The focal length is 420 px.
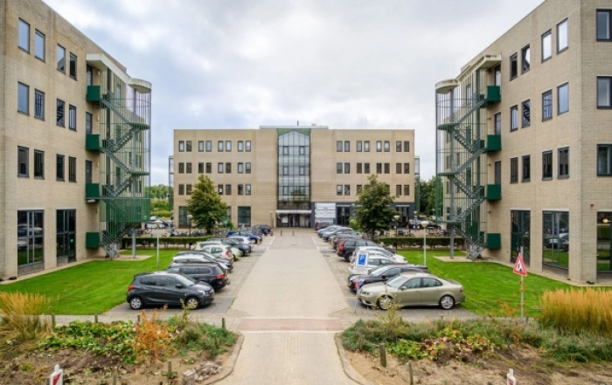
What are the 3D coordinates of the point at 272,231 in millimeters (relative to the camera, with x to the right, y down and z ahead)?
(-4754, 5557, 59969)

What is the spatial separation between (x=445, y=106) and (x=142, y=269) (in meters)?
25.7

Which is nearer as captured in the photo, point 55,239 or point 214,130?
point 55,239

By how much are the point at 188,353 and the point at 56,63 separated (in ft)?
79.3

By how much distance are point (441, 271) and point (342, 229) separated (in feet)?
78.7

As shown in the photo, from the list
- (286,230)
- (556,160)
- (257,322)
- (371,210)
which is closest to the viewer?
(257,322)

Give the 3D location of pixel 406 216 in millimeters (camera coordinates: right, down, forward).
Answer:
(15665, 3694, 66438)

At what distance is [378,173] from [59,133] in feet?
154

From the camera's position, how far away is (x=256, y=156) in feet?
220

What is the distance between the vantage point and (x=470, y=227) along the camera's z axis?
111 feet

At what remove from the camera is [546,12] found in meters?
25.4

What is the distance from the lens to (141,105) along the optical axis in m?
34.2

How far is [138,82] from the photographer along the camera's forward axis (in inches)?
1278

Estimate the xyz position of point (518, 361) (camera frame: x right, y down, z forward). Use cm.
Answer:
(569, 455, 1139)

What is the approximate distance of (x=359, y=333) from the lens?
506 inches

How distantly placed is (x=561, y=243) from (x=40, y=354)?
24967 mm

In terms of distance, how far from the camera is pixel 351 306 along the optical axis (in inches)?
703

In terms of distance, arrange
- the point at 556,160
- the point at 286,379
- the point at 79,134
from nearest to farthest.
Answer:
the point at 286,379, the point at 556,160, the point at 79,134

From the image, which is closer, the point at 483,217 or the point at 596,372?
the point at 596,372

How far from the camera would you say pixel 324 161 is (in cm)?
6681

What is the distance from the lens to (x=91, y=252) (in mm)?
32469

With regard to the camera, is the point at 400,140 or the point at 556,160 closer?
the point at 556,160

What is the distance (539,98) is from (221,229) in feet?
136
